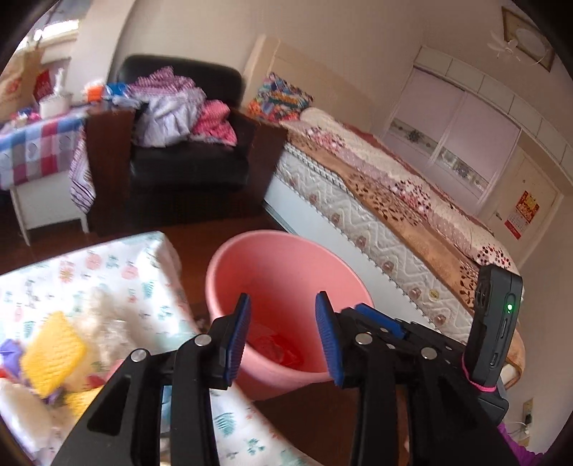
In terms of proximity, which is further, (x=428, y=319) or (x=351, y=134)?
(x=351, y=134)

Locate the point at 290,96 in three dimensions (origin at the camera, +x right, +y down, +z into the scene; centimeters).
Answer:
(4.1, -102.0, 128.4)

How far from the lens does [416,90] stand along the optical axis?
214.6 centimetres

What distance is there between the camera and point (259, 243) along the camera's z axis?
32.4 cm

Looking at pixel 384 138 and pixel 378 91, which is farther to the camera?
pixel 384 138

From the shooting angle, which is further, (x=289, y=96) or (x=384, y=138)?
(x=384, y=138)

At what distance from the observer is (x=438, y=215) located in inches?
33.84

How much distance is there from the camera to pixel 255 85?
122.6cm

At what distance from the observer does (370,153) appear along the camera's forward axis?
1.111 metres

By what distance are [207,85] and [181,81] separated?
0.599 feet

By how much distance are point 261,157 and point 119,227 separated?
2.434ft

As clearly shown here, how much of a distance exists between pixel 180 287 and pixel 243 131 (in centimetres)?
96.0

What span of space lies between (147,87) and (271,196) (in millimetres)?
957

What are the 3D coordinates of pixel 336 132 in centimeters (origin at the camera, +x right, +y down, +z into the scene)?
(31.2, -67.5, 119.6)

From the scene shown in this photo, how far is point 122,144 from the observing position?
55.9 cm

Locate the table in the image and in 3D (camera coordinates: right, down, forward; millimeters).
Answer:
(107, 265), at (-219, 27, 208)

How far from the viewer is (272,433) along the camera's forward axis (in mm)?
147

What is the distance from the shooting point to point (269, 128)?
0.934 metres
